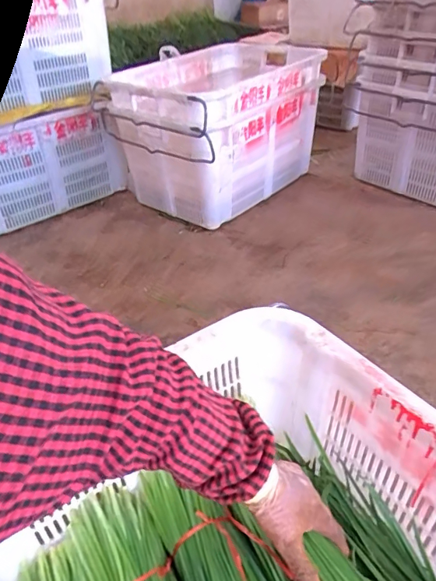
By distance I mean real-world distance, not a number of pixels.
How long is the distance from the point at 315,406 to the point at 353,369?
0.361 feet

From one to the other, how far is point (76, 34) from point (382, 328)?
117.6 cm

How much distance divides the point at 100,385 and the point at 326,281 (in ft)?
3.204

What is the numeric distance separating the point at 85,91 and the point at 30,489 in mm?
1331

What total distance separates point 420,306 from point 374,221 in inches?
15.16

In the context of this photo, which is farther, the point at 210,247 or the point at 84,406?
the point at 210,247

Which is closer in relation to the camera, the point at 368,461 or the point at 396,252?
the point at 368,461

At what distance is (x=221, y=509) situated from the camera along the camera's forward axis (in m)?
0.537

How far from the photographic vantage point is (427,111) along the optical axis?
1.325m

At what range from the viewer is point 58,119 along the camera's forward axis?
1.360m

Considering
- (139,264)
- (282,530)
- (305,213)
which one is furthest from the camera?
(305,213)

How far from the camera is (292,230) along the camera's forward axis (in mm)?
1394

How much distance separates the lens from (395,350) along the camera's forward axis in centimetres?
101.7

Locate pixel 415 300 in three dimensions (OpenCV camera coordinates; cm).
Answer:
(49.5, 2.4, 112.3)

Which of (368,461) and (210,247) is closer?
(368,461)

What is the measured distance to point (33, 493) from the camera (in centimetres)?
29.4

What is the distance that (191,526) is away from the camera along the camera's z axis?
0.518 metres

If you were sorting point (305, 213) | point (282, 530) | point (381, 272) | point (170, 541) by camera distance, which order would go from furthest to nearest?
1. point (305, 213)
2. point (381, 272)
3. point (170, 541)
4. point (282, 530)

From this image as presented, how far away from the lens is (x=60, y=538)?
54.4 cm

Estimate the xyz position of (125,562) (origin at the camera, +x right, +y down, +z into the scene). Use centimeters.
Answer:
(-10.0, 29.6, 48.7)

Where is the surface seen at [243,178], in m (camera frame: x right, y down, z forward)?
(0.083, -0.368, 1.477)

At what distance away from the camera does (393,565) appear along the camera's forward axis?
538mm

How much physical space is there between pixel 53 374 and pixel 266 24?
2.779 m
